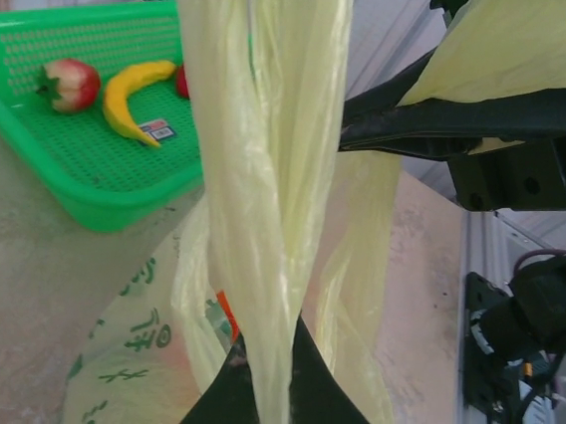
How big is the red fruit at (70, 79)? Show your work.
Actual span ≈ 6.1 cm
Opposite edges: (60, 112), (77, 60)
Span in pixels = √((77 − 60)² + (112 − 60)²) = 55 px
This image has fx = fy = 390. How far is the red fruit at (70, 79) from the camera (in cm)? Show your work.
Distance from the camera = focal length × actual span ÷ span in pixels = 390 × 6.1 ÷ 55 = 43.3 cm
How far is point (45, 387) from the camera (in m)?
0.282
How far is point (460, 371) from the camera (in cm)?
44.5
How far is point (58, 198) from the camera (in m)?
0.362
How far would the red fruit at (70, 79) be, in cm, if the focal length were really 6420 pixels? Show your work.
Distance from the camera = focal length × actual span ÷ span in pixels = 6420 × 6.1 ÷ 55 = 712.0 cm
